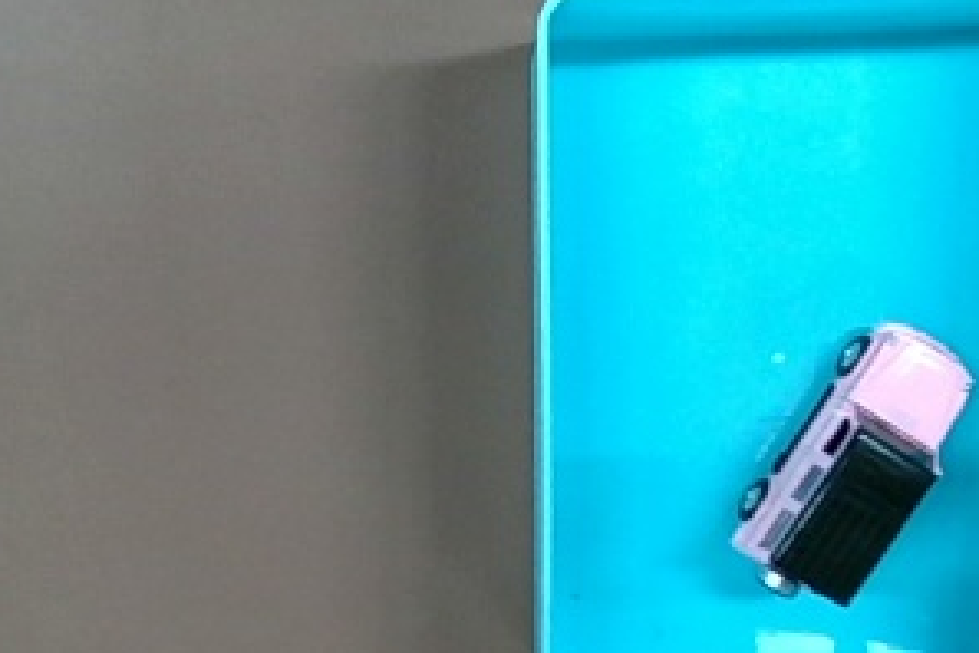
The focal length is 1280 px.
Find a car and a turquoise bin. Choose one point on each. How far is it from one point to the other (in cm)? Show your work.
Car: pixel (855, 469), depth ≈ 50.8 cm
Turquoise bin: pixel (782, 166), depth ≈ 55.0 cm
Offset across the image ≈ 12.8 cm
Depth offset = 55.0 − 50.8 = 4.2 cm
Straight-line distance = √(offset across the image² + depth offset²) = √(12.8² + 4.2²) = 13.5 cm
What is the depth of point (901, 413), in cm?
52.1
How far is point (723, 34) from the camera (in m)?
0.53
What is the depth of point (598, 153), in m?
0.55
